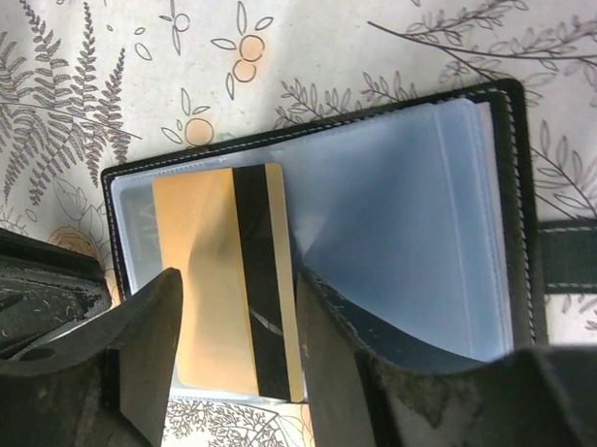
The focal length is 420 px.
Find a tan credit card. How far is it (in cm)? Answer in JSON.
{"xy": [219, 207], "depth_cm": 14.8}
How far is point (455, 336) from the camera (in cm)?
12.4
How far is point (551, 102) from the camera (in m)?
0.113
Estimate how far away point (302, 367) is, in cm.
14.3
